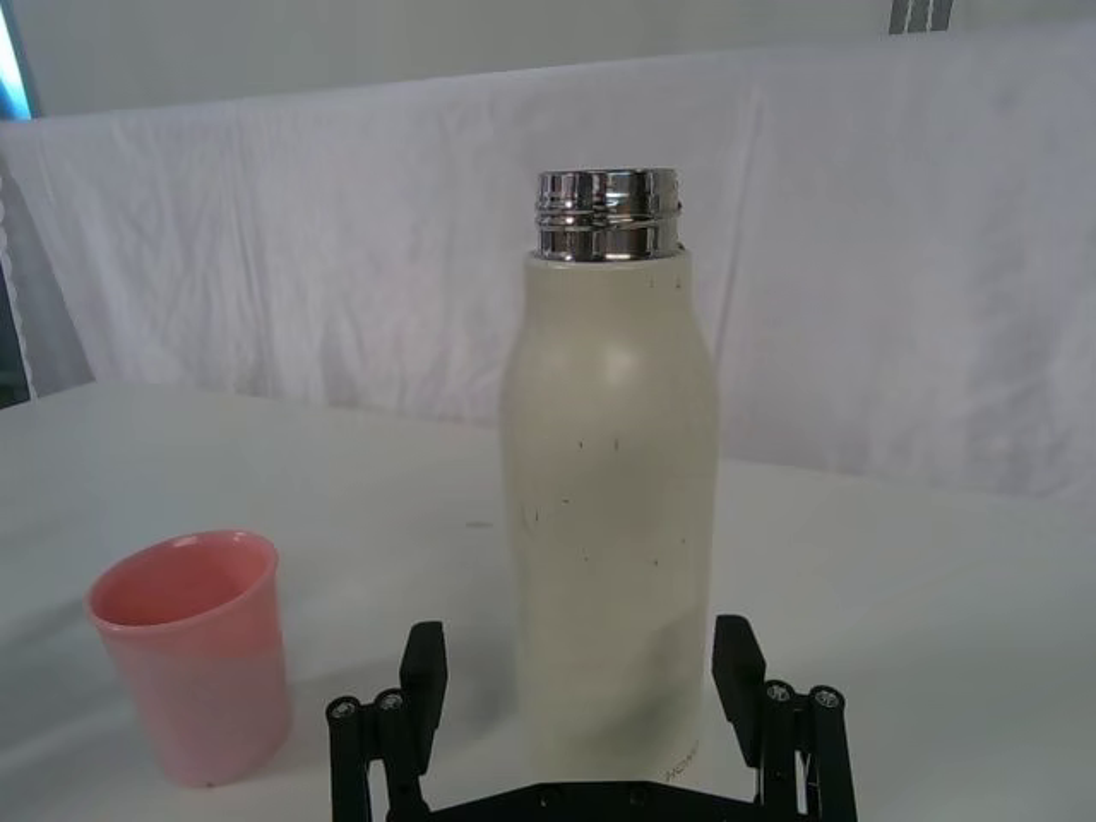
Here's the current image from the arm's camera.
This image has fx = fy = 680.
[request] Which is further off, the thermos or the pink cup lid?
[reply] pink cup lid
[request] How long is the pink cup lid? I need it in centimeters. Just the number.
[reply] 10.2
